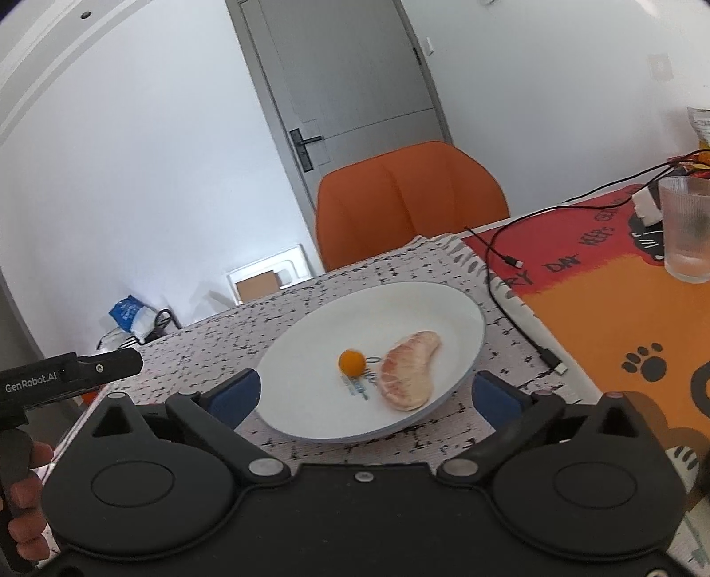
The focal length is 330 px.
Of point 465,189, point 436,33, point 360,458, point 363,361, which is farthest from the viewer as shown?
point 436,33

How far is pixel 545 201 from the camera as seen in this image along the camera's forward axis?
1.020 m

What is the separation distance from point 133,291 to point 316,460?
7.040 feet

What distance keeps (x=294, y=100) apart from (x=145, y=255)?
1.268 meters

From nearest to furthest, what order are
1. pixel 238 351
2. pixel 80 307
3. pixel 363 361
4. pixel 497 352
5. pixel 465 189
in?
1. pixel 497 352
2. pixel 363 361
3. pixel 238 351
4. pixel 465 189
5. pixel 80 307

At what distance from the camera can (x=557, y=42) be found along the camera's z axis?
1.842 feet

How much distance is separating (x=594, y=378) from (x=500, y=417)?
169 mm

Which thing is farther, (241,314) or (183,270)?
(183,270)

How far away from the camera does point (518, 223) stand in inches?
20.32

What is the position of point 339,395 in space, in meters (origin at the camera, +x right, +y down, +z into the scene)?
(-0.022, 0.089, 0.279)

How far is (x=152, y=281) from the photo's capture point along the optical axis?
1.772 meters

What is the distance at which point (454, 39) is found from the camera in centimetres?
105.1

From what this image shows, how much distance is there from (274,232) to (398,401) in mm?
1654

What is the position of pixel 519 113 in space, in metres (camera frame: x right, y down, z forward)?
(0.531, -0.616, 0.928)

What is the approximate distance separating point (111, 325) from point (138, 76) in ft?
5.485

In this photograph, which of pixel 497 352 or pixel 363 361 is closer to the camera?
pixel 497 352

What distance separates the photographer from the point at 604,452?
50 millimetres

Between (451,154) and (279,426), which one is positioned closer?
(279,426)

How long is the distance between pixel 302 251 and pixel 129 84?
1533mm

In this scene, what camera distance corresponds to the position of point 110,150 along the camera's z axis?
55.71 inches

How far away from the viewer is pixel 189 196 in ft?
5.290

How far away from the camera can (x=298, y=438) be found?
0.656 ft

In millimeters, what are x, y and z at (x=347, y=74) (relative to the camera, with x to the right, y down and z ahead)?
(-89, -1133, 1454)
